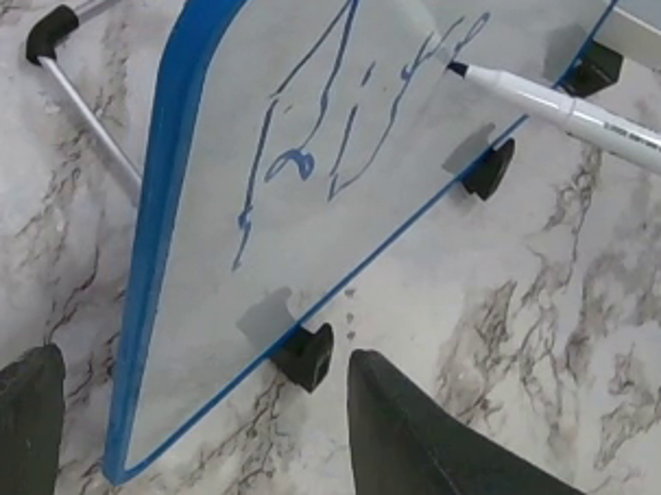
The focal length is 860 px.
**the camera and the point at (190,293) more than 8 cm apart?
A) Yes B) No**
A)

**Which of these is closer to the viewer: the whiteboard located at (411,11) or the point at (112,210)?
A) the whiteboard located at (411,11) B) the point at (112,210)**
A)

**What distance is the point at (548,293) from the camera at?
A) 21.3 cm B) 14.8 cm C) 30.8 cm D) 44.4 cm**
D)

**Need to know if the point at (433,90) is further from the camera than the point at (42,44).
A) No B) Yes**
A)

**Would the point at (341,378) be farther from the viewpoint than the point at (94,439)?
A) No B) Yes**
B)

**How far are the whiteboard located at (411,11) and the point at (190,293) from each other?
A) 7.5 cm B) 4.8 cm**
A)

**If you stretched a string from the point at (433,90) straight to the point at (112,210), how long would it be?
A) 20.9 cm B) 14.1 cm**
B)

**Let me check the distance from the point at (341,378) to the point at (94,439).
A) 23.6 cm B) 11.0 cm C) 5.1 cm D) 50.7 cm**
B)

